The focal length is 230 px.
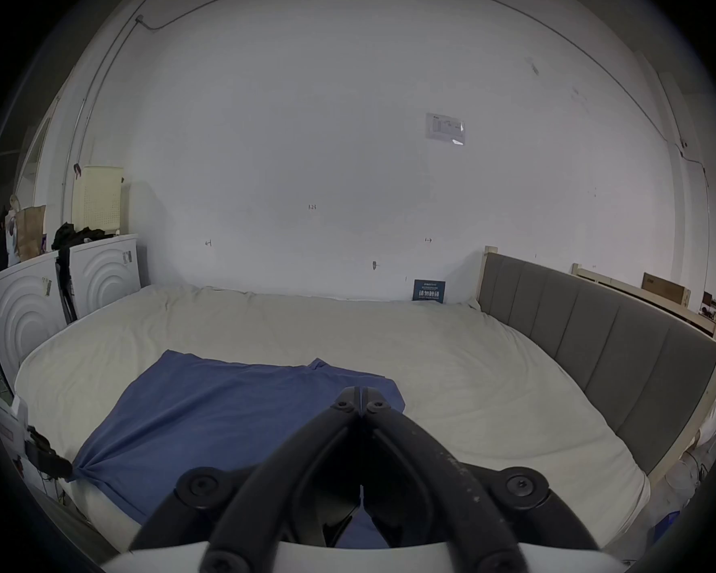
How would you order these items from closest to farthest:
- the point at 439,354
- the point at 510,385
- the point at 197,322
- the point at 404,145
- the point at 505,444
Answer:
the point at 505,444, the point at 510,385, the point at 439,354, the point at 197,322, the point at 404,145

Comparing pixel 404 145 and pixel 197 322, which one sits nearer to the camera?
pixel 197 322

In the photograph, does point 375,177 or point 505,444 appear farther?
point 375,177

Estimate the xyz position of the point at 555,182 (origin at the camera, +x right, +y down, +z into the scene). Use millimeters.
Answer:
(1269, -686, 1015)

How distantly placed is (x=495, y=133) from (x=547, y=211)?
0.589 meters

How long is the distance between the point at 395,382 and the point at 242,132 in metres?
1.421

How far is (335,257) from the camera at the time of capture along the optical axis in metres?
1.180

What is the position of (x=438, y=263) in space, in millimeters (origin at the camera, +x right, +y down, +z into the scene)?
(433, -125, 1177)

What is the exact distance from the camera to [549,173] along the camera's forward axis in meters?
1.003

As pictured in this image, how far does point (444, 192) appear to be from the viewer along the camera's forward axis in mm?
1082

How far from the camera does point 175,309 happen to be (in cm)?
81.0

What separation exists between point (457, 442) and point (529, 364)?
384 mm

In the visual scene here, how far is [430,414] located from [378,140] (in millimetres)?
1188

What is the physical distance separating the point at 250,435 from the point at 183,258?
1333mm

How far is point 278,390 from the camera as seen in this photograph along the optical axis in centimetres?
46.7

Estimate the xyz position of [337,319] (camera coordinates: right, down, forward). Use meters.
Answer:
(-0.083, 0.129, 0.896)

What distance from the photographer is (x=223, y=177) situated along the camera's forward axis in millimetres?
1072

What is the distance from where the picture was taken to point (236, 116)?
0.976m

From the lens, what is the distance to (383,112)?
979mm

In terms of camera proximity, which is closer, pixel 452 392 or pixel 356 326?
pixel 452 392

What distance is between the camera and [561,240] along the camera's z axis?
111.0 centimetres

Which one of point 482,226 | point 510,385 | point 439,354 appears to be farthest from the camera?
point 482,226

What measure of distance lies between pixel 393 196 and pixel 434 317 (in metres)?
0.628
